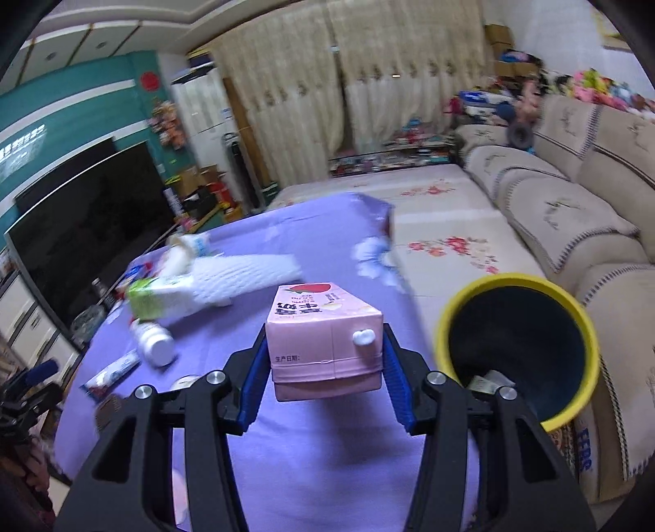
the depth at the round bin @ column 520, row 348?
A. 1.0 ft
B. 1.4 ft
A
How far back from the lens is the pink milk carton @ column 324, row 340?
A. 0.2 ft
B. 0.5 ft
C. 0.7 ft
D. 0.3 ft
D
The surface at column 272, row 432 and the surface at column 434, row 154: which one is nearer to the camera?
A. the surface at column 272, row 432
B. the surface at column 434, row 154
A
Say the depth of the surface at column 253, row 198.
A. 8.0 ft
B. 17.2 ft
A
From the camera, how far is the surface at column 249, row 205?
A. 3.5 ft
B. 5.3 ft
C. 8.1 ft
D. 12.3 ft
C
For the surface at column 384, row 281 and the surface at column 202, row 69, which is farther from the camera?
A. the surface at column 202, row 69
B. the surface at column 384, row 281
A
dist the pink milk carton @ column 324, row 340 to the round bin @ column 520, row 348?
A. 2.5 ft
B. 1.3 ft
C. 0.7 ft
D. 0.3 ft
B
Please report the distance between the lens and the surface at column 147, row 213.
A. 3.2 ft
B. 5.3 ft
B
